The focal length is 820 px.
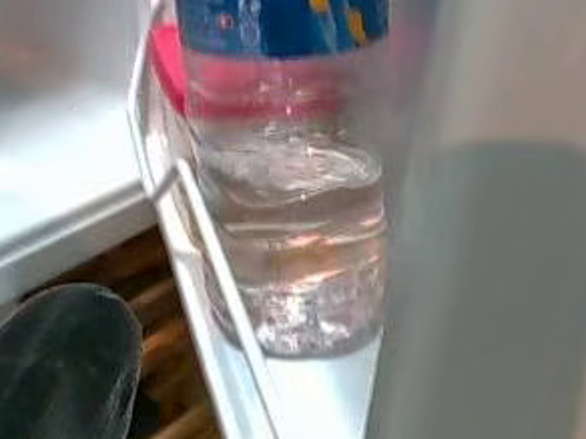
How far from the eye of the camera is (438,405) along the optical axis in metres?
0.103

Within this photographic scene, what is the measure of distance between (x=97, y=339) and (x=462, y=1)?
2.08 inches

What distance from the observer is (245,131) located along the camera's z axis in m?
0.247

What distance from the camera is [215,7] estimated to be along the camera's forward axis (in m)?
0.227

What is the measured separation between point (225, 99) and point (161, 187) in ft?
0.548

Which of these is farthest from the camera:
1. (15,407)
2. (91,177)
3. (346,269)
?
(91,177)

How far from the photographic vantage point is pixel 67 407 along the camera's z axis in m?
0.076

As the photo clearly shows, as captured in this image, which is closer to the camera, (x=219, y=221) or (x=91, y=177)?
(x=219, y=221)

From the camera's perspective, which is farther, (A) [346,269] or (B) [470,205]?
(A) [346,269]

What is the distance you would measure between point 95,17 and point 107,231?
0.137 meters

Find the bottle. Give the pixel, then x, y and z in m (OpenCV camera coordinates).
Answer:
(285,53), at (-0.002, -0.046, 0.231)

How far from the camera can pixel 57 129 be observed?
0.524 metres

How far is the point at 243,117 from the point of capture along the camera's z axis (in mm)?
244

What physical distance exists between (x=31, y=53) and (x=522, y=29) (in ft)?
1.656

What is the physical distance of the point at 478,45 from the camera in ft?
0.286

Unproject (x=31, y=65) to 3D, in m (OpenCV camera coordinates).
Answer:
(-0.171, -0.100, 0.547)

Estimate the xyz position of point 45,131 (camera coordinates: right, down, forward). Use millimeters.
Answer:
(-154, -54, 519)

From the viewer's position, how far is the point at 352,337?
266 mm
